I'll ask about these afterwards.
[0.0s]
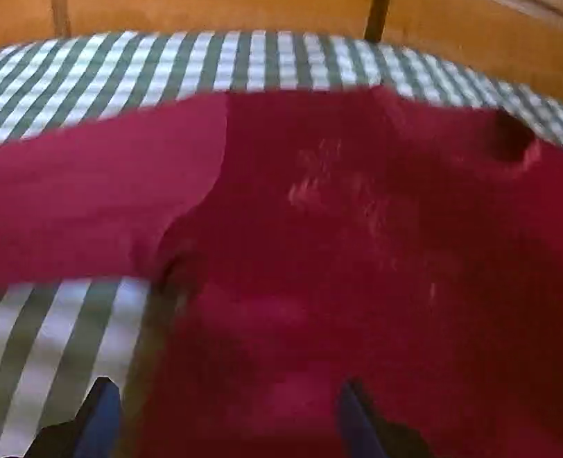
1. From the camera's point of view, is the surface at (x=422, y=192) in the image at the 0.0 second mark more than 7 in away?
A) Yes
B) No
A
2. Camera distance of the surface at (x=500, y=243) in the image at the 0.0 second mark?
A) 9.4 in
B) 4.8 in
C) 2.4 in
A
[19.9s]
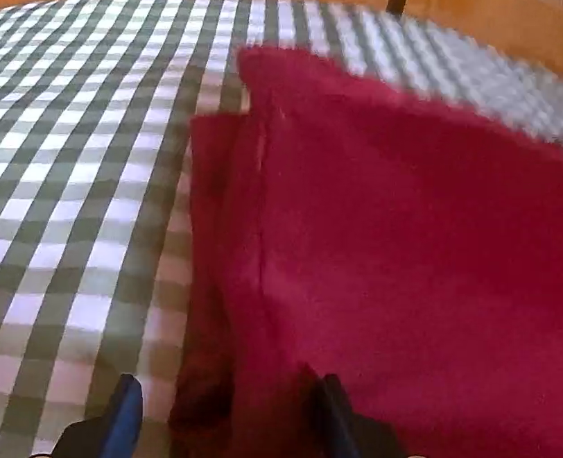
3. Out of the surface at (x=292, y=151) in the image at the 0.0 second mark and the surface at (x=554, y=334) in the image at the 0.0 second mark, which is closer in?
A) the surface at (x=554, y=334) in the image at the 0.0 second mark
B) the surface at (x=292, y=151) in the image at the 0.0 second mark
A
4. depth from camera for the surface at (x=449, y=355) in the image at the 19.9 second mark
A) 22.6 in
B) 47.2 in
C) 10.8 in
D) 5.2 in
D
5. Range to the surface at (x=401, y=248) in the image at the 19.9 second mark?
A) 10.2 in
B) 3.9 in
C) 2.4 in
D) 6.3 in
D
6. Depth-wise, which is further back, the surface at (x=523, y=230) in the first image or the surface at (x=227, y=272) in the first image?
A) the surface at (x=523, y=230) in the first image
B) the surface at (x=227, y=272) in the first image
A
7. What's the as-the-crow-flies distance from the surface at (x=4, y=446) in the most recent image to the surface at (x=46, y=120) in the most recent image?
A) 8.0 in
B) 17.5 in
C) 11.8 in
A
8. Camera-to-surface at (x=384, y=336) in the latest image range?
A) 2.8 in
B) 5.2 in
B
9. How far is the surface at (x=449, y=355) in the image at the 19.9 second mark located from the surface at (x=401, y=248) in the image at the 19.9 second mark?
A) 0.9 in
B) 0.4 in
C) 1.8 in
C
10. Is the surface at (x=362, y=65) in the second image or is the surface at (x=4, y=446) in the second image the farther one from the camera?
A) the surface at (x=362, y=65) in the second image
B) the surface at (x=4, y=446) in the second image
A
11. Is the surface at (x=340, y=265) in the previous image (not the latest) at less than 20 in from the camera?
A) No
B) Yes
B
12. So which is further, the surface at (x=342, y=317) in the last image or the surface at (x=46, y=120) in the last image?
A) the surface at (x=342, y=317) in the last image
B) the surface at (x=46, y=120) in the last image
B
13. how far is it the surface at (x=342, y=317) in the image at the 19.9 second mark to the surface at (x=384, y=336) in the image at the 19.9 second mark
0.6 in
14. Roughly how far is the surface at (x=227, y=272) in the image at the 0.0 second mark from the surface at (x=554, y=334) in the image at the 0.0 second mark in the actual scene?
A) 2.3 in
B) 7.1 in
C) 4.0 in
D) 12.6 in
B
